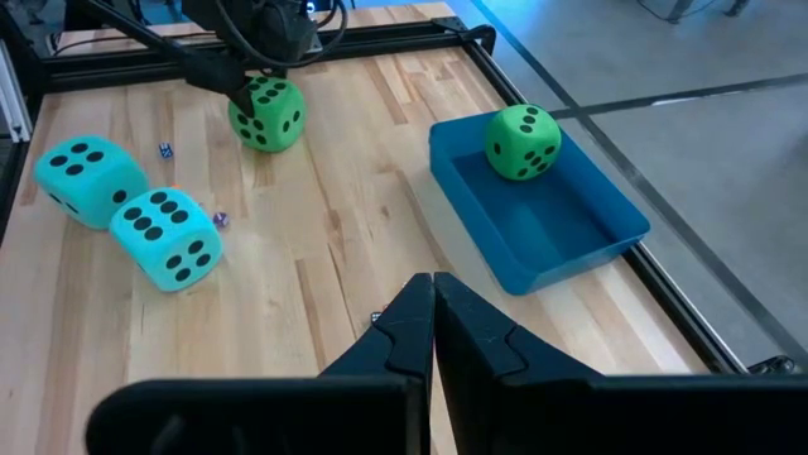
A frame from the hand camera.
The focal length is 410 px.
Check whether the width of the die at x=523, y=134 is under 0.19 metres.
yes

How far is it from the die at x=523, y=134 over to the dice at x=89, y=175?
~0.517 metres

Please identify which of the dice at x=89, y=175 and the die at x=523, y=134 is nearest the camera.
the dice

